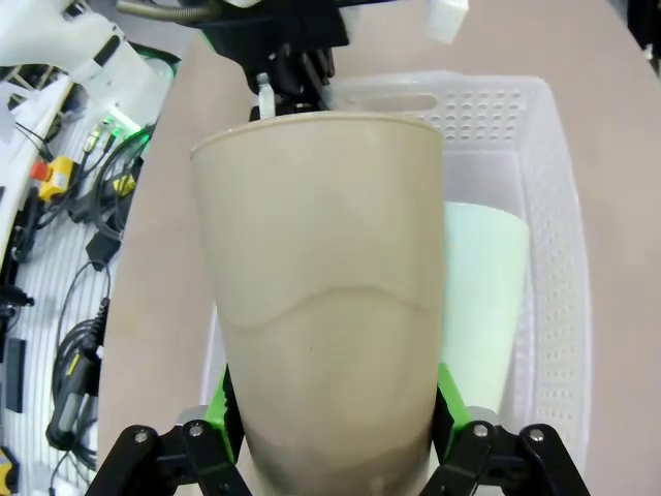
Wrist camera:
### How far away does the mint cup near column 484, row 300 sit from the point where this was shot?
~167 millimetres

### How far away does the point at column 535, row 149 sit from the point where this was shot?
~235 millimetres

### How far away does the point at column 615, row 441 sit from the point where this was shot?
~189 millimetres

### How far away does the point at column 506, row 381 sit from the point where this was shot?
~228 millimetres

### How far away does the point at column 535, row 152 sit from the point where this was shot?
~238 millimetres

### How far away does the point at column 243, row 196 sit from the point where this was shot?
~78 millimetres

